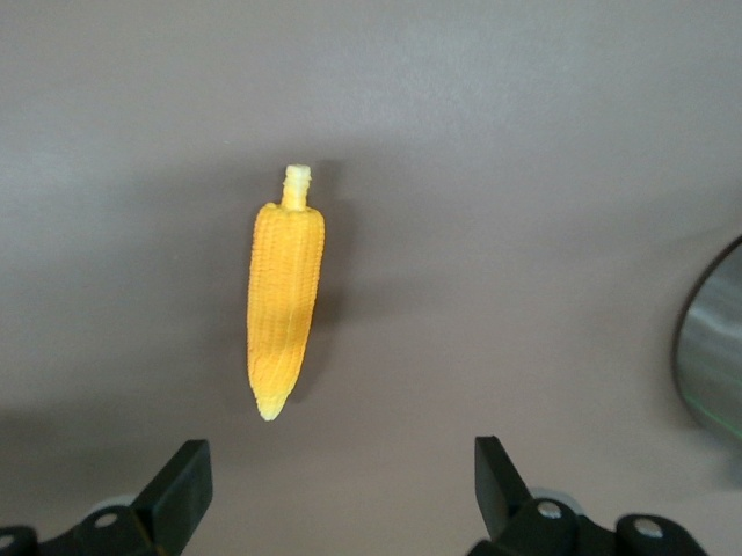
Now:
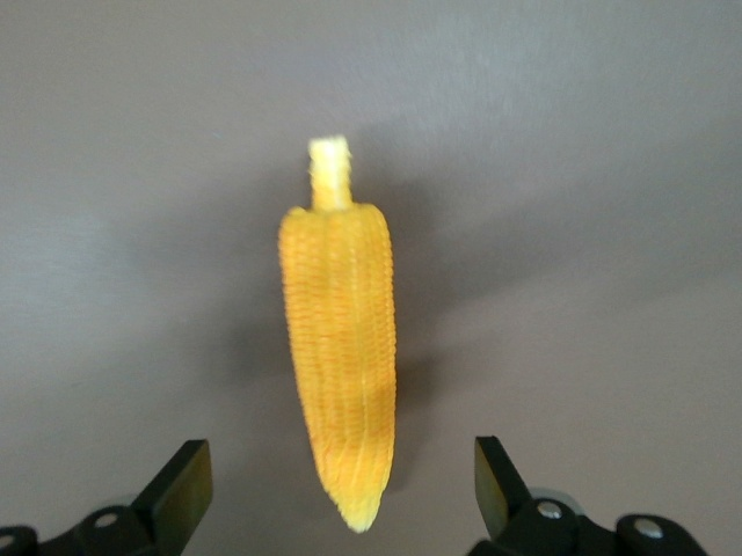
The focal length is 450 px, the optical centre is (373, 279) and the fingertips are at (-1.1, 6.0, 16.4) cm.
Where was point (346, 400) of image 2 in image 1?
[277, 326]
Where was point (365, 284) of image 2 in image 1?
[303, 258]
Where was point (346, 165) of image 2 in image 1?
[307, 184]
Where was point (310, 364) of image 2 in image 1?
[258, 300]
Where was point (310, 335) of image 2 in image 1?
[262, 282]
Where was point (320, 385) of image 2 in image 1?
[262, 314]
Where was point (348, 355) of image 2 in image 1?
[284, 299]
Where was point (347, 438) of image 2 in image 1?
[272, 351]
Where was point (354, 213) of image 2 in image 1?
[305, 215]
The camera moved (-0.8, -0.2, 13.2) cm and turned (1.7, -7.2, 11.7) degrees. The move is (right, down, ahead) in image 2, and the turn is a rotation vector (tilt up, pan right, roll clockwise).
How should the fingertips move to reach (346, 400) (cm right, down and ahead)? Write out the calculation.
Match in image 1: (277, 326)
Lens distortion: small
Without the rotation = (277, 326) rotated by (-1.7, 7.2, -11.7) degrees = (347, 351)
Parallax in y = 351 - 400 = -49 px
Pixels from centre = 351 - 279 = 72 px
Depth = (focal length × move down - pixels from centre × move ahead) / parallax = (450 × (-0.2) - 72 × 13.2) / (-49) = (-90 - 950.4) / (-49) = -1040.4 / (-49) = 21.2 cm
Right of the camera = (x - centre x) × depth / focal length = (346 - 373) × 21.2 / 450 = -1.3 cm
Down from the camera = (y - centre y) × depth / focal length = (400 - 279) × 21.2 / 450 = 5.7 cm
Offset = (right, down, depth) - fingertips = (-1.3, 5.7, 21.2) - (-1.1, 6.0, 16.4) = (-0.2, -0.3, 4.8) cm
Between the fingers? no
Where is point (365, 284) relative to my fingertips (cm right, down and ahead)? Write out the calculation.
Match in image 1: (303, 258)
Lens distortion: small
Without the rotation = (303, 258) rotated by (-1.7, 7.2, -11.7) degrees = (358, 280)
Parallax in x = 358 - 365 = -7 px, too small to triangulate
Estimated depth ≈ 20.2 cm
Right of the camera = (x - centre x) × depth / focal length = (365 - 373) × 20.2 / 450 = -0.4 cm
Down from the camera = (y - centre y) × depth / focal length = (284 - 279) × 20.2 / 450 = 0.2 cm
Offset = (right, down, depth) - fingertips = (-0.4, 0.2, 20.2) - (-1.1, 6.0, 16.4) = (0.7, -5.8, 3.8) cm
Between the fingers? no
